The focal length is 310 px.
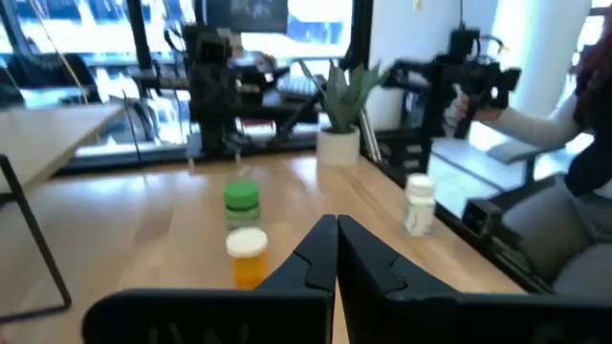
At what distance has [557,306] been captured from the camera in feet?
0.112

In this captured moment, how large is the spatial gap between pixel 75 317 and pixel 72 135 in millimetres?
243

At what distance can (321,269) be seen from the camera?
0.215 ft

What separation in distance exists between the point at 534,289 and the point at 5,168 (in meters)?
0.578

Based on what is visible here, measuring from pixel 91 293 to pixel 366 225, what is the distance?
37.1 centimetres

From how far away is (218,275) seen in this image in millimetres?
387

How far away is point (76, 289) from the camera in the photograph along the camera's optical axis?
1.166 feet

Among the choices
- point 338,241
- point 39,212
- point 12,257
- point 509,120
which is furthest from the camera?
point 509,120

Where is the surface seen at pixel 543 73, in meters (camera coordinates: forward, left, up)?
(1.425, -1.092, 0.472)

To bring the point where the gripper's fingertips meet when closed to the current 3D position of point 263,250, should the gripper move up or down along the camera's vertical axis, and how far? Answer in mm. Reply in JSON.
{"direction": "down", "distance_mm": 67}

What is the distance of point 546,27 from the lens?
54.35 inches

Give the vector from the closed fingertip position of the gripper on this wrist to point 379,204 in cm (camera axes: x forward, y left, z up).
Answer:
(44.1, -11.5, -3.5)

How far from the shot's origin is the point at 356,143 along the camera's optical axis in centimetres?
71.1

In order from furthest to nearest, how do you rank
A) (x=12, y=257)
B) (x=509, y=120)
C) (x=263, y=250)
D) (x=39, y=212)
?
(x=509, y=120) → (x=39, y=212) → (x=12, y=257) → (x=263, y=250)

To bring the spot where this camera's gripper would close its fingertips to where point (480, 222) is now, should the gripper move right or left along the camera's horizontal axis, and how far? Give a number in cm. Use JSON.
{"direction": "right", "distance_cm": 23.9}

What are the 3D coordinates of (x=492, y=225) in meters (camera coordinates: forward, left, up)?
(0.441, -0.264, -0.073)

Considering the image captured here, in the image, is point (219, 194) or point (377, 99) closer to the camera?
point (219, 194)

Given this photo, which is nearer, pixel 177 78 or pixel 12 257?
pixel 12 257

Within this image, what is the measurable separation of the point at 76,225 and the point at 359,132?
1.839 ft

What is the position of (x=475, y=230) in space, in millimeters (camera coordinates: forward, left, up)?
(451, -245, -83)

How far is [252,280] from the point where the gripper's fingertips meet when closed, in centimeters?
27.1

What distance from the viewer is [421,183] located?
44.4 cm

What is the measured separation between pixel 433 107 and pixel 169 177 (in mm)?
671

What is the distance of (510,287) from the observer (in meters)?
0.390

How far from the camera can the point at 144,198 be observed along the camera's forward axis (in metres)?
0.547

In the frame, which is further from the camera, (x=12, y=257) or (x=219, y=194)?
(x=219, y=194)

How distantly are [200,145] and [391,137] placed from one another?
513mm
